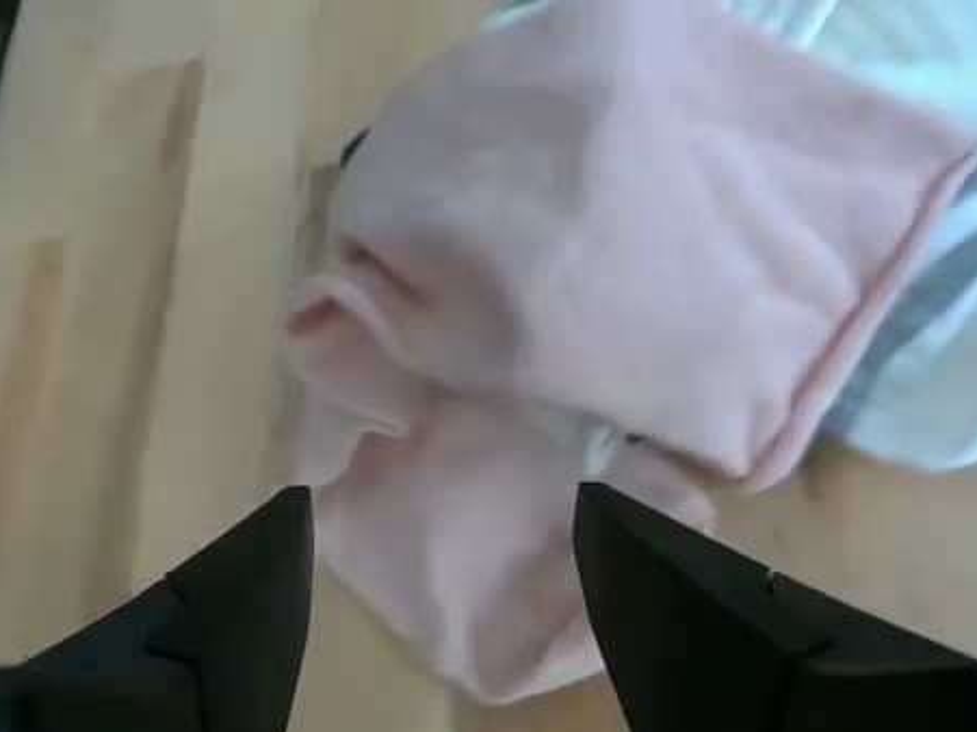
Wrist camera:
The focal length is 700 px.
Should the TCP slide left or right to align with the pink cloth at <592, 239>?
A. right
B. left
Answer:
A.
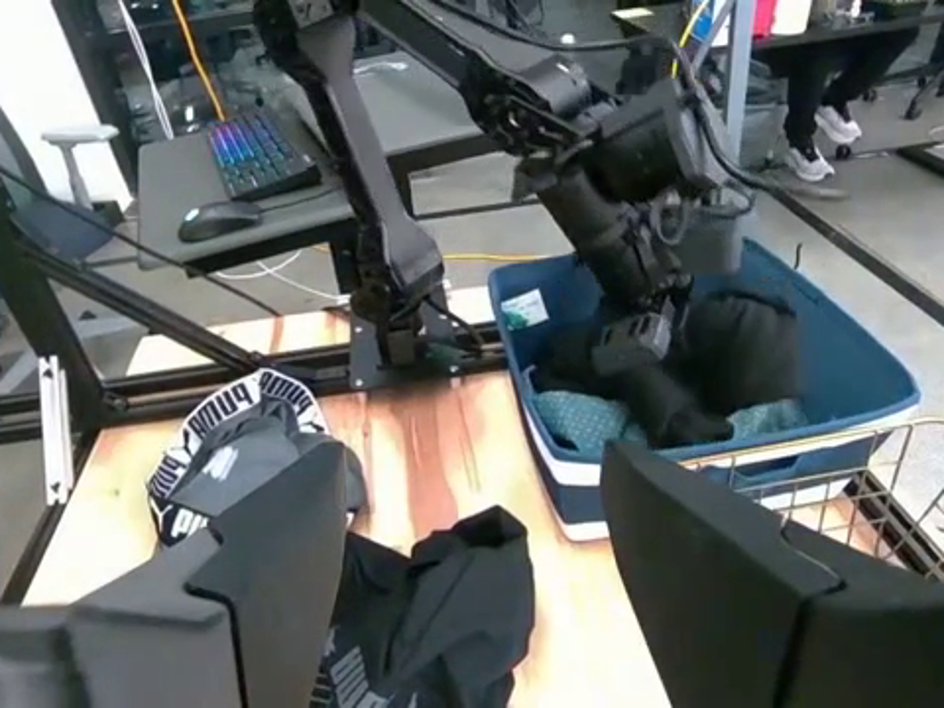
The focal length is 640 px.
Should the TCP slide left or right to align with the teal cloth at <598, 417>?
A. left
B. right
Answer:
B.
